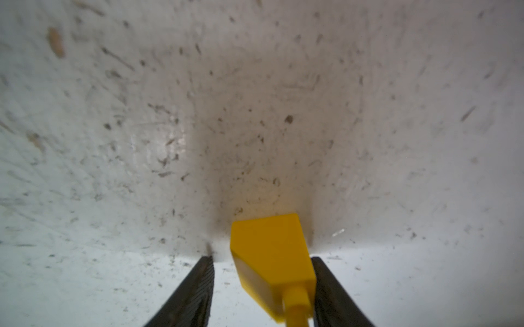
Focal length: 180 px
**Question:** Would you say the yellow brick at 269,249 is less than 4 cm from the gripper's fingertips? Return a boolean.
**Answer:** true

